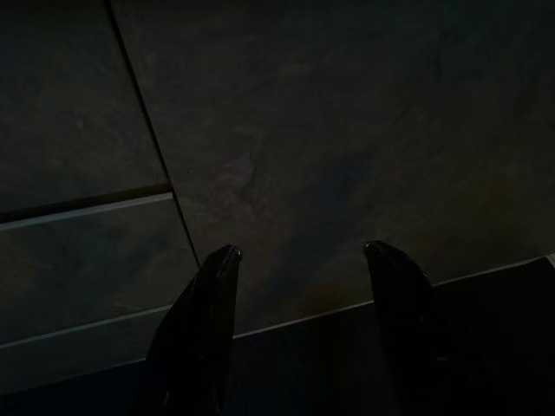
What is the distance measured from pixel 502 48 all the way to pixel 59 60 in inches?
11.18

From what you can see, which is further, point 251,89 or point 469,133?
point 469,133

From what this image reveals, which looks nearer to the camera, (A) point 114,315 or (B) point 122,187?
(B) point 122,187

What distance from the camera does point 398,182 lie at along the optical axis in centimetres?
32.8

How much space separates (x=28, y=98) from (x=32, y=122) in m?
0.017

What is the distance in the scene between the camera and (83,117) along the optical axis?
220 millimetres

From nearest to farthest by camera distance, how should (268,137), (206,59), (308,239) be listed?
(206,59), (268,137), (308,239)

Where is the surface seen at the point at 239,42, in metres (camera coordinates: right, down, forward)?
(-0.024, -0.097, 0.208)

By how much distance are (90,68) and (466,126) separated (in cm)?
28.1

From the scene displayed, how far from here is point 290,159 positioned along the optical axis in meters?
0.284

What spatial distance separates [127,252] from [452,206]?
1.076 feet

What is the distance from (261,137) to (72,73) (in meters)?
0.124

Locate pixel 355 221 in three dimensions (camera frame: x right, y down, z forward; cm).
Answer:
(7.6, 1.4, 36.3)

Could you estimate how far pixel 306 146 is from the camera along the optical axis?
278 millimetres

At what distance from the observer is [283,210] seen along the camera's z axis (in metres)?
0.325

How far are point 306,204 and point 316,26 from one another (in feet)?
0.518

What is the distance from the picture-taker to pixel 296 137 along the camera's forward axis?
0.269m

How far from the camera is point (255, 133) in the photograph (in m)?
0.258

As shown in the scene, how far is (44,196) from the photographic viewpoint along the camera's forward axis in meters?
0.256

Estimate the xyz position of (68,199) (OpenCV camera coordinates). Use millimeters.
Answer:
(-158, -6, 264)

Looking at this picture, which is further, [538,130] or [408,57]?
[538,130]

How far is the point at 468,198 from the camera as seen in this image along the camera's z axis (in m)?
0.371

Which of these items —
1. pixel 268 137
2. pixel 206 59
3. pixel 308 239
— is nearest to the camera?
pixel 206 59
